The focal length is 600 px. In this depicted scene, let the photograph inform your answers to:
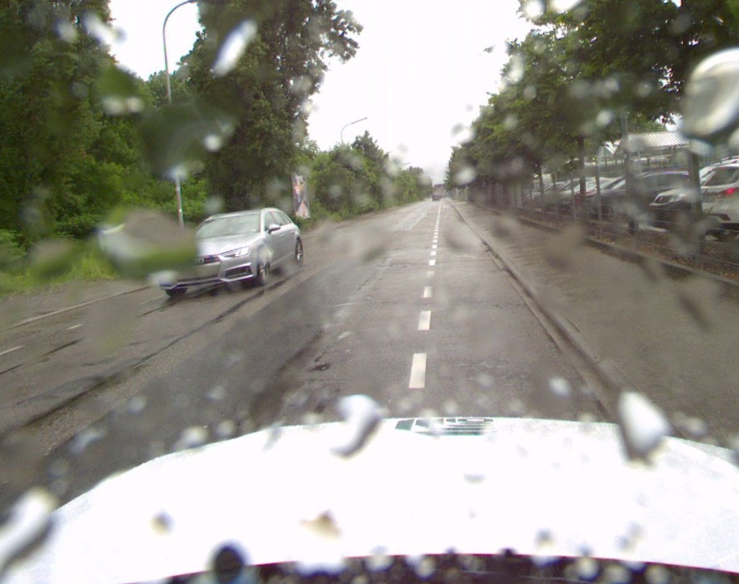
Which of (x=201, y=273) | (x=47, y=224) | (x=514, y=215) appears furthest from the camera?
(x=47, y=224)

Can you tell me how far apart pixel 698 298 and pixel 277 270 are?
25.7ft

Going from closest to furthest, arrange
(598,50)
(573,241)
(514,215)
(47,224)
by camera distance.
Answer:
(598,50) < (573,241) < (514,215) < (47,224)

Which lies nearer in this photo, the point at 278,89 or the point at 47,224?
the point at 278,89

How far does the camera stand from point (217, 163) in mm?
34540

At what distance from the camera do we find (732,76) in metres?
8.11

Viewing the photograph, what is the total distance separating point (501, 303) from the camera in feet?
25.8

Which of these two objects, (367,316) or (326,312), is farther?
(326,312)

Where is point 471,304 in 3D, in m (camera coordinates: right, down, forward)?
(1.40, 0.14, 7.99)

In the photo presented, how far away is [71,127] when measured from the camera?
37857 millimetres

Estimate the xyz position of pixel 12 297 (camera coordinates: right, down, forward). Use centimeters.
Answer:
(-861, 0, 1600)

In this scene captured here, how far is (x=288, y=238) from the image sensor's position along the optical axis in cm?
1300

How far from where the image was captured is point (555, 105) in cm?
1399

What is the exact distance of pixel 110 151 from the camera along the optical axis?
5336 centimetres

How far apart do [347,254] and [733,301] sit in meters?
11.1

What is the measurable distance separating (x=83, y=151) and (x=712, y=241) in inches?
1666

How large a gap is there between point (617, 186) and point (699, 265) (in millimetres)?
3518

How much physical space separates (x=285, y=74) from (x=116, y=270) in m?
21.7

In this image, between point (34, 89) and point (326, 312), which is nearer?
point (326, 312)

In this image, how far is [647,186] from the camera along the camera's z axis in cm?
937

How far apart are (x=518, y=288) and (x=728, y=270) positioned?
2.90 m

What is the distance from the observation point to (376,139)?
70.0 m

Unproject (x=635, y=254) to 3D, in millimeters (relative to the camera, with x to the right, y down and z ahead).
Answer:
(4562, -603, 9774)
